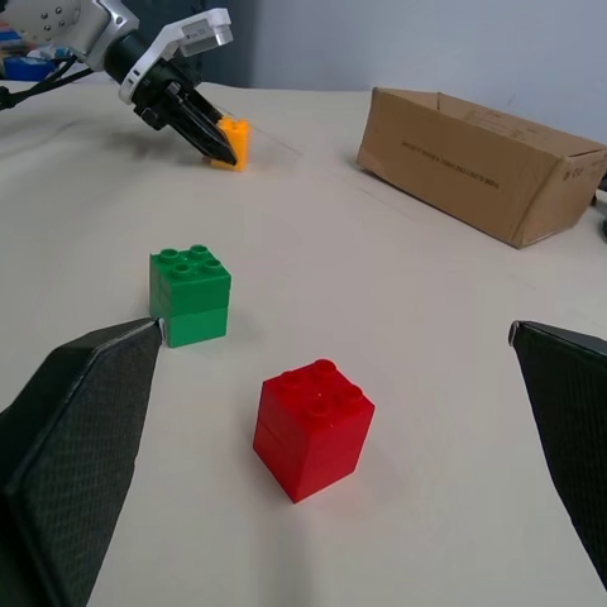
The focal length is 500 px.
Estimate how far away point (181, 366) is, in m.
0.23
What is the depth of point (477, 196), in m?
0.44
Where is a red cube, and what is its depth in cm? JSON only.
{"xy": [315, 416], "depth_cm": 16.9}
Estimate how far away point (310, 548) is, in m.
0.17
